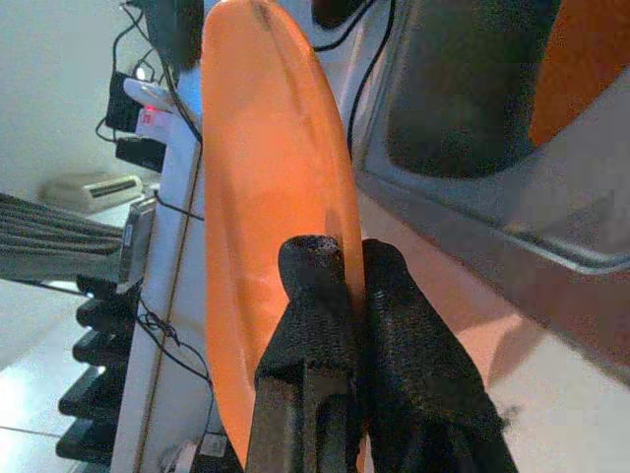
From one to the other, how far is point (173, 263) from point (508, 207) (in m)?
0.494

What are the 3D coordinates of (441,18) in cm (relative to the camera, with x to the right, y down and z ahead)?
(13.2, -23.5, 42.0)

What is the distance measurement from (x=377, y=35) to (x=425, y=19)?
0.282 ft

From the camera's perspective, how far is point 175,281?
0.574 metres

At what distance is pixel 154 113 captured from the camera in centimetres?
56.3

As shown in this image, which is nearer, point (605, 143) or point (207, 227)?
point (605, 143)

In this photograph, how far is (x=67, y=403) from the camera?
0.661 meters

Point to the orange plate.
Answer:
(265, 197)

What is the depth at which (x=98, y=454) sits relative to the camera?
68.8cm

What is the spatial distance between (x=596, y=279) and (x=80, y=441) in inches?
32.69

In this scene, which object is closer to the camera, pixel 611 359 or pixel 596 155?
pixel 611 359

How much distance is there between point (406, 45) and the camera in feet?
1.398

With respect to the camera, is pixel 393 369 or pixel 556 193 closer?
pixel 393 369

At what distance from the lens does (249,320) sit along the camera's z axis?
21.9cm

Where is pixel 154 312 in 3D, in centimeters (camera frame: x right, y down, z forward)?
(-22.6, 10.1, 55.0)

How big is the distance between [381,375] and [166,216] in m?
0.523

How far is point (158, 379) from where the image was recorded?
24.43 inches

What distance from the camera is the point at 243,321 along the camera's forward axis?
224 millimetres
